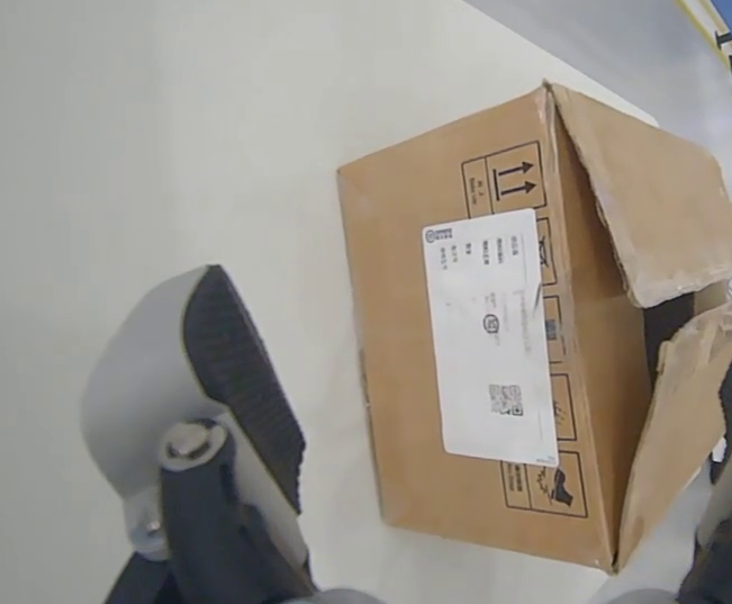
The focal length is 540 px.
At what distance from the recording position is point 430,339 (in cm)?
32.4

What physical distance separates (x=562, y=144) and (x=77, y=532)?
279mm

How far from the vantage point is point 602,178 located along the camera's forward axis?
25.1 cm

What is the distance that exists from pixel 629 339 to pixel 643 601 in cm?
23.9

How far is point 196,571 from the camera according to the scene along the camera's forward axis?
0.080 meters

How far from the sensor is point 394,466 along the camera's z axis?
354 millimetres

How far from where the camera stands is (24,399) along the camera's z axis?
250mm

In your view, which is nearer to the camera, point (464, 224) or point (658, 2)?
point (464, 224)

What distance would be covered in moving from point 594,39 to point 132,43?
88.65 inches

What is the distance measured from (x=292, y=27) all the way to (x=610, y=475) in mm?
322

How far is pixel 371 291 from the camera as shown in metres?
0.357

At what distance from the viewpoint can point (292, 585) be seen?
79 millimetres

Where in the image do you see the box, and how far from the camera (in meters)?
(485, 386), 0.297 meters

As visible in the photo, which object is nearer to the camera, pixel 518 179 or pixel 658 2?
pixel 518 179

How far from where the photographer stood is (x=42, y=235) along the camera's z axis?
259 millimetres

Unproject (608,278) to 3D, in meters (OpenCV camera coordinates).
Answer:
(0.126, -0.012, 0.265)

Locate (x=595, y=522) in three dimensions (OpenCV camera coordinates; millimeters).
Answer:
(108, 107, 244)

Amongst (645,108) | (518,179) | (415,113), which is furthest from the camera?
(645,108)
